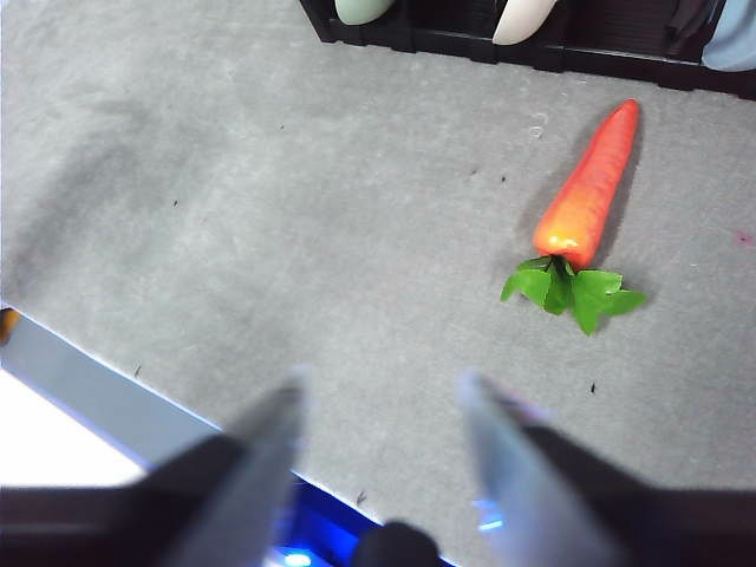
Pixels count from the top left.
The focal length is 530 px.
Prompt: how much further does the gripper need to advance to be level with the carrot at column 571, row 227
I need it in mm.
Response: 209 mm forward.

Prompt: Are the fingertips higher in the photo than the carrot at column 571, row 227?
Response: No.

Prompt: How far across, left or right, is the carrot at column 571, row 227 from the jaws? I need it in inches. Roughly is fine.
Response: 5 in to the right or so.

